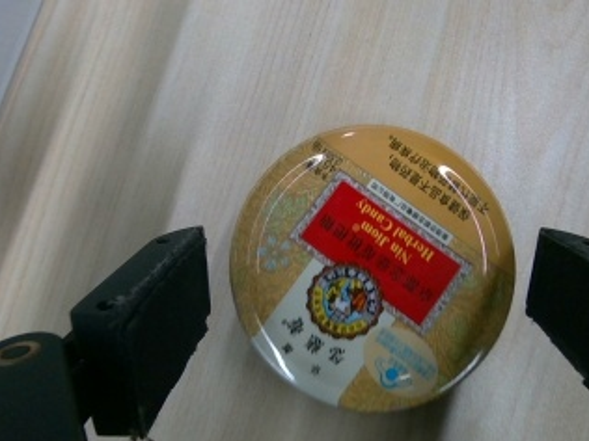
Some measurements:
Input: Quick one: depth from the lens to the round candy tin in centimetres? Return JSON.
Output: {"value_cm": 10.0}
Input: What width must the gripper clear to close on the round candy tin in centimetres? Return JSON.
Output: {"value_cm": 7.0}
